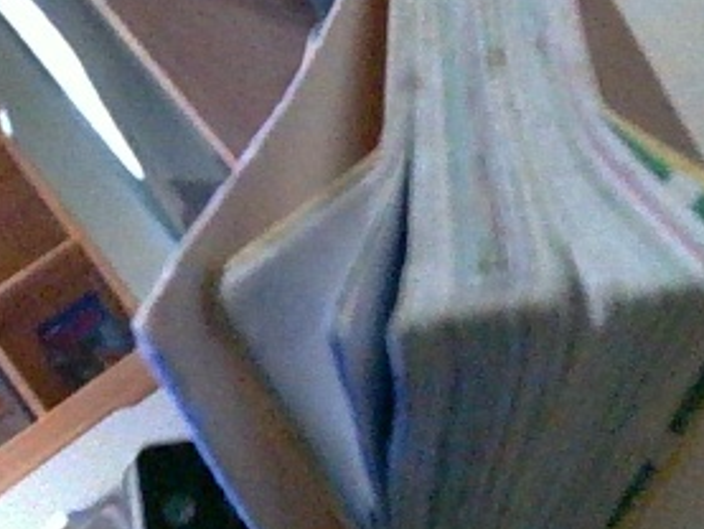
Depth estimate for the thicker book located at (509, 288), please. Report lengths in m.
Roughly 0.058 m from the viewpoint.
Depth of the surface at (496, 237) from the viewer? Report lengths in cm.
About 6.1 cm from the camera.
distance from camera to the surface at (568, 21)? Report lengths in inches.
2.8 in, roughly.
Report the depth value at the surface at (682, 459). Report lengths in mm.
It's roughly 64 mm from the lens.
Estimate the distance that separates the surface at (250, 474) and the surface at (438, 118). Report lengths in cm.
That's roughly 2.6 cm.
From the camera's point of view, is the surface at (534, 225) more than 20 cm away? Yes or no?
no
